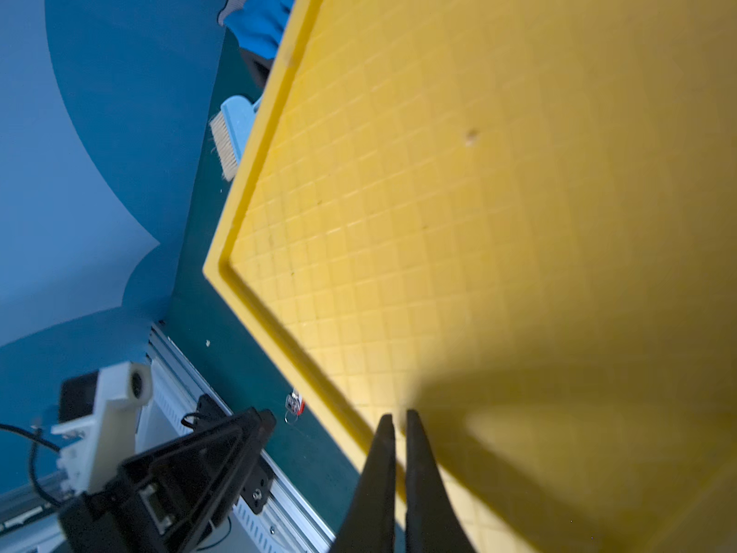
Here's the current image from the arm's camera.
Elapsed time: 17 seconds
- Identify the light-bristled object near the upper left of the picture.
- It is a light blue brush with pale bristles.
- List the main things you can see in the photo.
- There is a yellow tray-like panel, a light blue brush, dark gripper fingers, a white and black mechanical device, a small red item and a blue backdrop.
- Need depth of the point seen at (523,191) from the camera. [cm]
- 8.1cm.
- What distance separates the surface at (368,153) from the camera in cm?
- Maybe 11.2cm.
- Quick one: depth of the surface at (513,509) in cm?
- I'd estimate 9.0cm.
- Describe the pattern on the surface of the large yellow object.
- A grid of small squares
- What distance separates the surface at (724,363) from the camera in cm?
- It's roughly 6.0cm from the lens.
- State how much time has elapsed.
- 17 seconds
